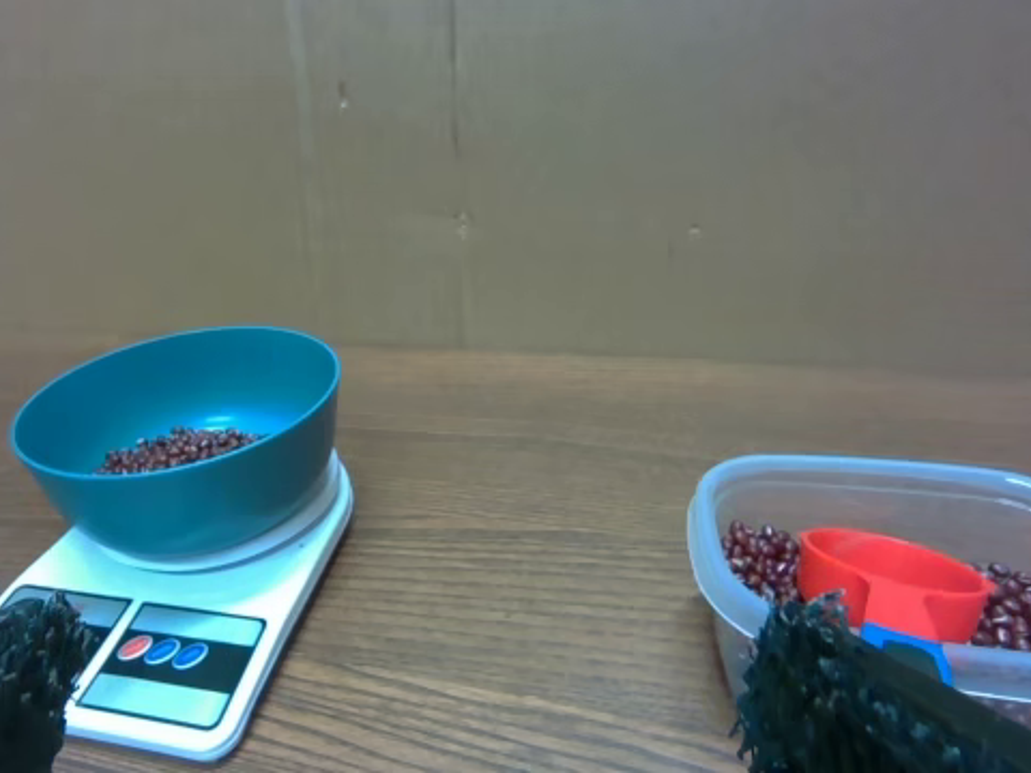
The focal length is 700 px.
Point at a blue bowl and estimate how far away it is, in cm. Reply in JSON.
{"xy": [248, 378], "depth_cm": 44.6}
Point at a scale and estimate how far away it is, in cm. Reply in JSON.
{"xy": [192, 619], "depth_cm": 32.8}
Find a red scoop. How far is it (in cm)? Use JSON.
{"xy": [896, 600], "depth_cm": 24.2}
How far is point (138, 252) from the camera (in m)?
0.711
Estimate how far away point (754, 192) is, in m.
0.536
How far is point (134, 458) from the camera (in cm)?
40.0
